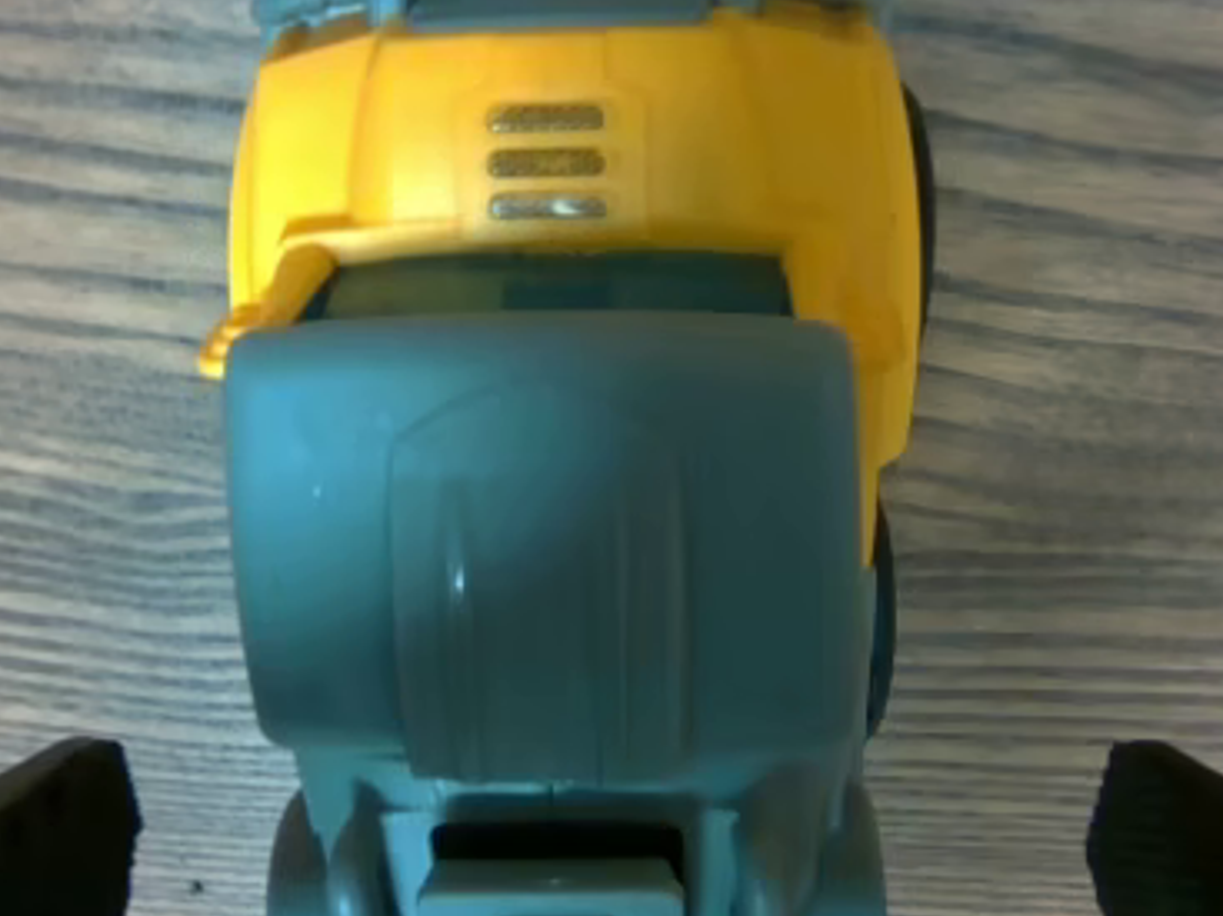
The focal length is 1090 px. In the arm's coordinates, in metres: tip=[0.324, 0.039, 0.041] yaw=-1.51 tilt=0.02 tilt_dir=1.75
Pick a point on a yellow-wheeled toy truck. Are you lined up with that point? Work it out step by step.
Yellow-wheeled toy truck: at (558, 351)
Spot straight below the gripper: (604, 518)
Error right in the image: about -0.002 m
Error up in the image: about 0.048 m
Image right, in the arm's axes = (cos(yaw), sin(yaw)) = (cos(-1.51), sin(-1.51)) = (0.061, -0.998)
Image up, in the arm's axes = (-sin(yaw), cos(yaw)) = (0.998, 0.061)
Move = error right * image right + error up * image up = -0.002 * (0.061, -0.998) + 0.048 * (0.998, 0.061) = (0.048, 0.005) m
Target = tip + move = (0.324, 0.039) + (0.048, 0.005) = (0.372, 0.044) m
Distance to move = sqrt(0.048^2 + 0.005^2) = 0.048 m
Lined up (within 0.02 m)? 0.048 >= 0.02, so no
